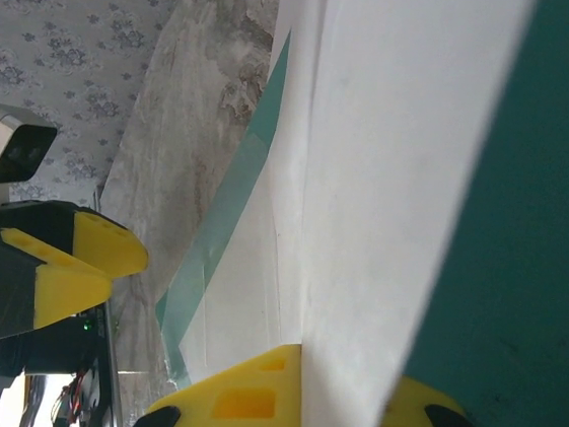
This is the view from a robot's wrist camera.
distance from camera to pixel [506, 333] ... 10.6 cm.
depth at pixel [290, 267] ... 19.2 cm.
depth reading for pixel [68, 376] ... 45.0 cm.
pixel [123, 25] distance to camera ... 57.8 cm.
camera depth of pixel [201, 32] ... 39.5 cm.
